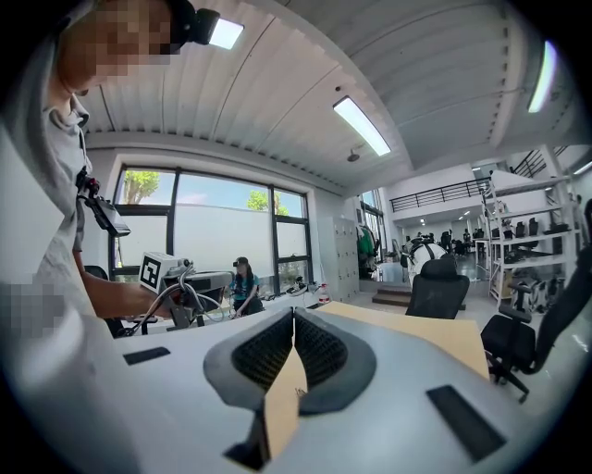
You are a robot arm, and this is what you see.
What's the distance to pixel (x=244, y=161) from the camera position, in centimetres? About 201.4 cm
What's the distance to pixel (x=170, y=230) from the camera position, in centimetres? About 160.0 cm
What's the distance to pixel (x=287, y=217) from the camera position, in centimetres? About 288.7 cm
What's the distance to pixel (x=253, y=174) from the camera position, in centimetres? About 224.5 cm
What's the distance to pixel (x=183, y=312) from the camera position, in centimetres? About 19.9 cm
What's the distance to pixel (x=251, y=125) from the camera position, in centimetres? About 152.4 cm
